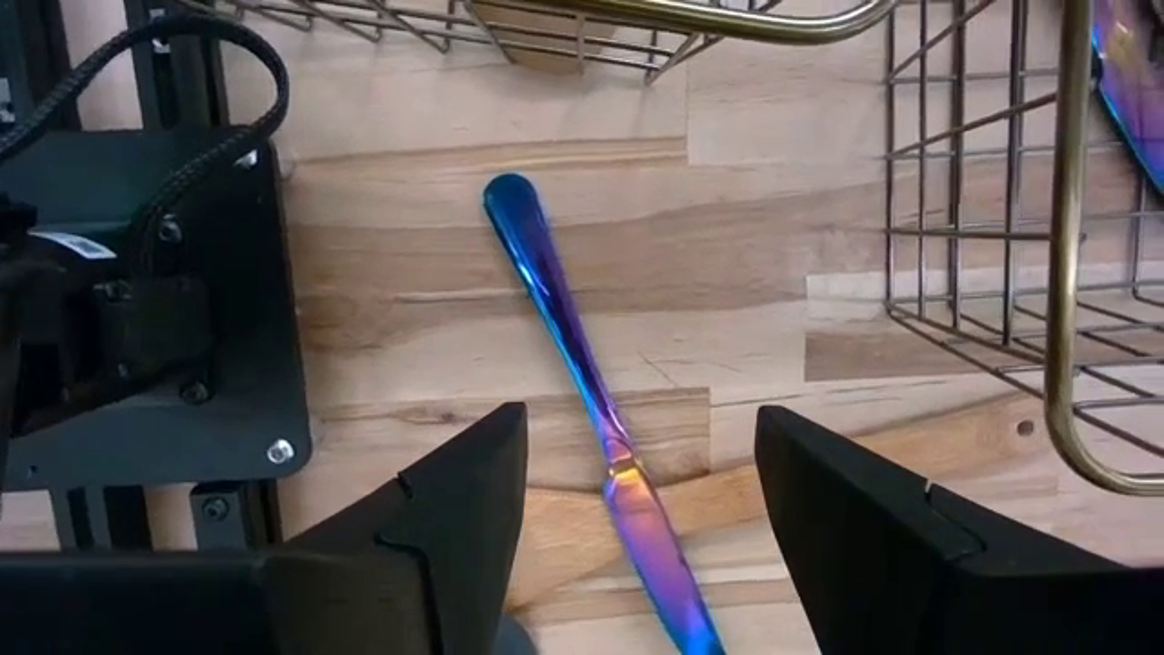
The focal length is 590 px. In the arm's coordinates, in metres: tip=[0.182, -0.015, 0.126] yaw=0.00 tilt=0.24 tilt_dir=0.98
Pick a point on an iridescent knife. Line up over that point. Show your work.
Iridescent knife: pixel (511, 197)
Going straight down, the gripper lands at: (569, 331)
Gap right in the image ≈ -0.021 m
Gap up in the image ≈ 0.053 m
Image right, in the arm's axes = (cos(yaw), sin(yaw)) = (cos(0.00), sin(0.00)) = (1.000, 0.000)
Image up, in the arm's axes = (-sin(yaw), cos(yaw)) = (0.000, 1.000)
Move = gap right * image right + gap up * image up = -0.021 * (1.000, 0.000) + 0.053 * (0.000, 1.000) = (-0.021, 0.053) m
Target = tip + move = (0.182, -0.015) + (-0.021, 0.053) = (0.161, 0.038) m
Length of the move = sqrt((-0.021)^2 + 0.053^2) = 0.057 m
Lined up before moving (within 0.02 m)? 0.057 >= 0.02, so no
